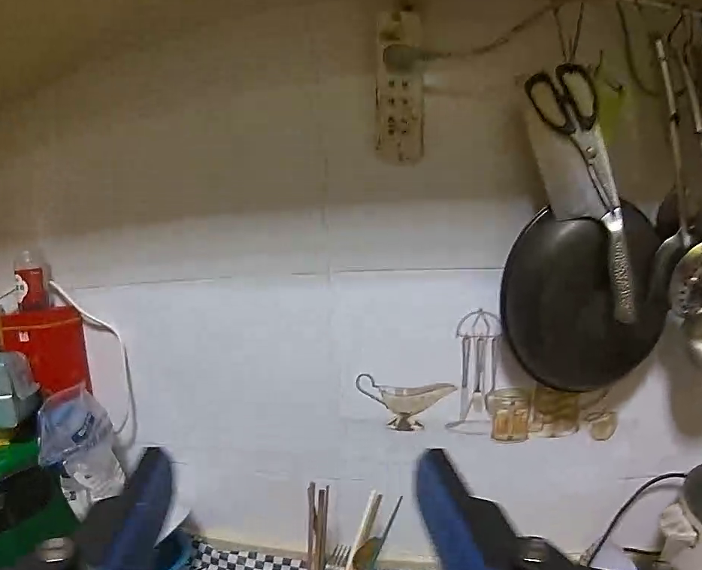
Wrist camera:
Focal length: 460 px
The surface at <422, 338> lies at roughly 578 millimetres from the camera.
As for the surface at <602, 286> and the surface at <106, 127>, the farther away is the surface at <106, 127>.
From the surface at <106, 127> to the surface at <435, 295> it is 553 millimetres.
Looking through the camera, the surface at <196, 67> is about 596 millimetres away.
